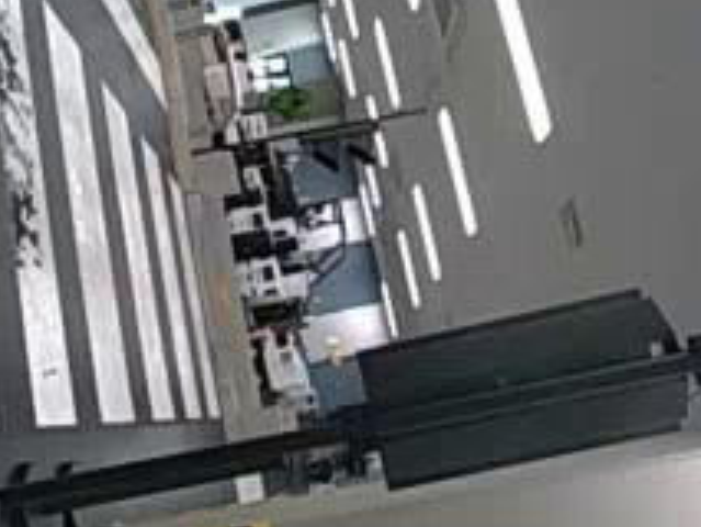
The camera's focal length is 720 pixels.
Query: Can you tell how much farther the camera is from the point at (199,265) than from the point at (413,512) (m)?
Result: 4.64 m
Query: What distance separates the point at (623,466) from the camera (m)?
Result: 2.34 m
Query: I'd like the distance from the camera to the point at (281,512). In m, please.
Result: 2.52 m
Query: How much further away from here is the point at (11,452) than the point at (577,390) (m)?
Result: 0.58 m
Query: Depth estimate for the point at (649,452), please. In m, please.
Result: 2.44 m
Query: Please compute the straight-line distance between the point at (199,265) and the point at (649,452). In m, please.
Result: 5.14 m
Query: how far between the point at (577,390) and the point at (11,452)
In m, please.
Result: 1.75 m
